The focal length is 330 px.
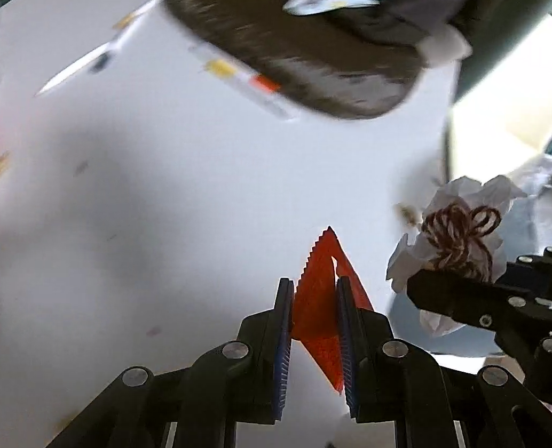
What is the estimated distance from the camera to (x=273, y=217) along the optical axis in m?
0.320

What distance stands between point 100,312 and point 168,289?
2.61 inches

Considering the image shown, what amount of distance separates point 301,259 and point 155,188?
15.6 cm

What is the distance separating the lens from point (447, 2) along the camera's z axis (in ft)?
1.201

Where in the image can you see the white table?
(130, 190)

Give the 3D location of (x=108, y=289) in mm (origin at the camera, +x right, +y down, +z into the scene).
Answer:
(-147, 58, 256)

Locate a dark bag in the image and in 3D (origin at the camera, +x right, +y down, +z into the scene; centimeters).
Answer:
[307, 52], at (3.5, -21.8, 37.5)

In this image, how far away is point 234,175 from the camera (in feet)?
1.075

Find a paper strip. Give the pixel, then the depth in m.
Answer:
[253,84], 0.375 m

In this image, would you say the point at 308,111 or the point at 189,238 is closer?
the point at 189,238

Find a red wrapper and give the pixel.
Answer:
(317,313)

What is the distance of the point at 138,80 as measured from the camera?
13.62 inches

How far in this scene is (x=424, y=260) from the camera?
0.403ft

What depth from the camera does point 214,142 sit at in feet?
1.106

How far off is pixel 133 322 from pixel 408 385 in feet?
0.808

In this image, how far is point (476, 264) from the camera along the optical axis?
113 millimetres

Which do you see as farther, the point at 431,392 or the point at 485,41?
the point at 485,41

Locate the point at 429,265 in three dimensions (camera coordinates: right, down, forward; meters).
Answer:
(0.061, 0.017, 0.122)

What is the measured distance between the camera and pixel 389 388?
0.220ft

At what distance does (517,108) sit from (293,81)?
747mm

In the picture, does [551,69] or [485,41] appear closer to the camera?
[485,41]
